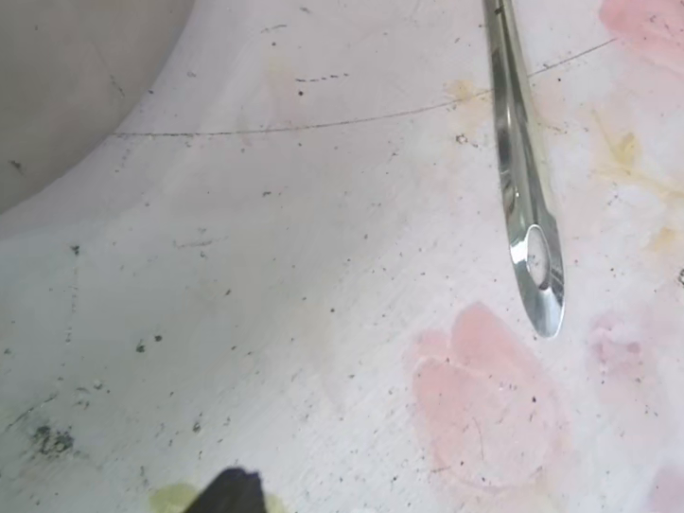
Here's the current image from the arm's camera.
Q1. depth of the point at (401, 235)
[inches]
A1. ~10.4 in

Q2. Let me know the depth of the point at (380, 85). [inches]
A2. ~10.6 in

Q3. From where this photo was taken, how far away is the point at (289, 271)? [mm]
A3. ~266 mm

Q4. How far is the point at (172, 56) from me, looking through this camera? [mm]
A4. ~279 mm

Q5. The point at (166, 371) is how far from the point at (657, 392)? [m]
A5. ~0.190 m

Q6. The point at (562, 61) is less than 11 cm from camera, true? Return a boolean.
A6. false

